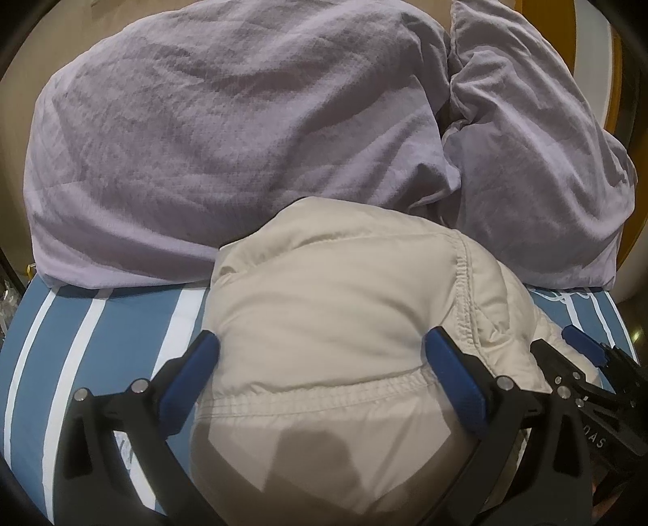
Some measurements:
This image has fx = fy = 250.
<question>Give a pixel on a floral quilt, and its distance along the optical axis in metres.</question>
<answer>No floral quilt in this image</answer>
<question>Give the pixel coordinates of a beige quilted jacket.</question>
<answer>(332, 308)</answer>
